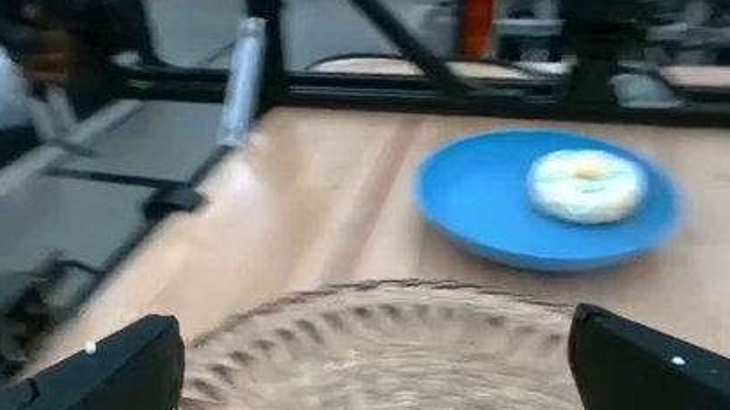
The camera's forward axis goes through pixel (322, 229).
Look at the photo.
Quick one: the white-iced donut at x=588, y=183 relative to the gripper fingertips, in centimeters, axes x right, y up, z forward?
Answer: (18.8, 5.4, 32.1)
